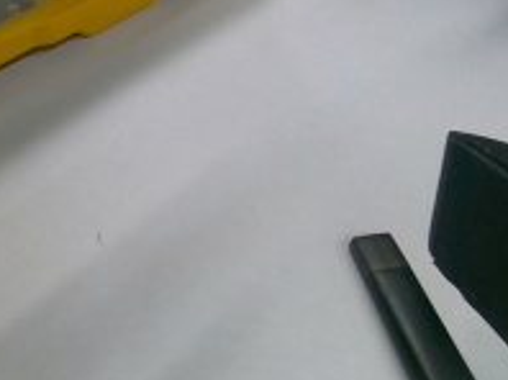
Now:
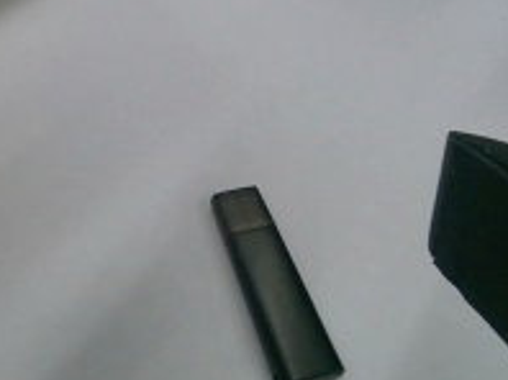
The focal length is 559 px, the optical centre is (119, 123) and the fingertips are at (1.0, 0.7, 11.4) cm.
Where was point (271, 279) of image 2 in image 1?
[409, 312]
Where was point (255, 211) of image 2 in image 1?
[390, 254]
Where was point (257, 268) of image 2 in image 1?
[396, 302]
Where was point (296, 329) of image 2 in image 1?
[436, 355]
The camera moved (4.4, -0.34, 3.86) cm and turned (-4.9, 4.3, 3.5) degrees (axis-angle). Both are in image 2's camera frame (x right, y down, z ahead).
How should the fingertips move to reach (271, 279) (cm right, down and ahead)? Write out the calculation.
Match in image 1: (409, 312)
Lens distortion: small
Without the rotation = (409, 312) rotated by (4.9, -4.3, -3.5) degrees = (361, 239)
Disparity in x = 361 - 271 = 90 px
Pixels from centre = 361 - 119 = 242 px
Depth = (focal length · move right - pixels from centre · move ahead) / disparity = (559 · 4.4 - 242 · 3.86) / 90 = (2459.6 - 934.12) / 90 = 1525.48 / 90 = 16.9 cm
Right of the camera = (x - centre x) · depth / focal length = (271 - 119) · 16.9 / 559 = 4.6 cm
Down from the camera = (y - centre y) · depth / focal length = (279 - 123) · 16.9 / 559 = 4.7 cm
From the fingertips = (right, down, depth) - fingertips = (4.6, 4.7, 16.9) - (1.0, 0.7, 11.4) = (3.6, 4.0, 5.5) cm
Is that point where the fingertips would close? no
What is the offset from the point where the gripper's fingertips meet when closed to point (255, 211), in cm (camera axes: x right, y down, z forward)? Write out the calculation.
Match in image 1: (390, 254)
Lens distortion: small
Without the rotation = (390, 254) rotated by (4.9, -4.3, -3.5) degrees = (342, 186)
Disparity in x = 342 - 255 = 87 px
Pixels from centre = 342 - 119 = 223 px
Depth = (focal length · move right - pixels from centre · move ahead) / disparity = (559 · 4.4 - 223 · 3.86) / 87 = (2459.6 - 860.78) / 87 = 1598.82 / 87 = 18.4 cm
Right of the camera = (x - centre x) · depth / focal length = (255 - 119) · 18.4 / 559 = 4.5 cm
Down from the camera = (y - centre y) · depth / focal length = (211 - 123) · 18.4 / 559 = 2.9 cm
From the fingertips = (right, down, depth) - fingertips = (4.5, 2.9, 18.4) - (1.0, 0.7, 11.4) = (3.5, 2.2, 7.0) cm
Is that point where the fingertips would close? no
